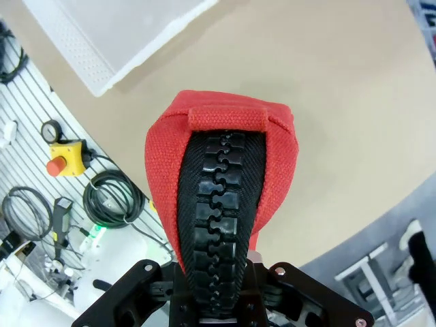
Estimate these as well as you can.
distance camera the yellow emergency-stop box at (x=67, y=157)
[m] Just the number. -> 0.481
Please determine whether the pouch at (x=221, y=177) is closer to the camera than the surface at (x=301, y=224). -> yep
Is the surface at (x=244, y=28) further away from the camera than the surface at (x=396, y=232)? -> nope
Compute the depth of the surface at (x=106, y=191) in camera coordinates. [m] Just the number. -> 0.542
